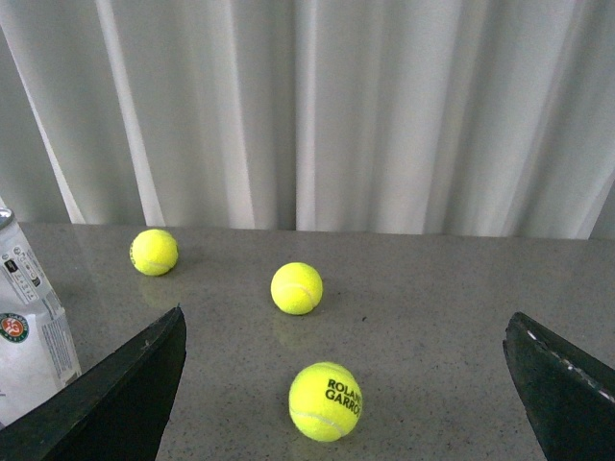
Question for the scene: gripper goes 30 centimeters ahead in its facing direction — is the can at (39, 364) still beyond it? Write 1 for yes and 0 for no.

0

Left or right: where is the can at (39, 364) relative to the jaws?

Hmm, left.

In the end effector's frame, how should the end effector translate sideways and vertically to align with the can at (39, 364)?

You'd move 23.0 centimeters to the left and 17.9 centimeters down.

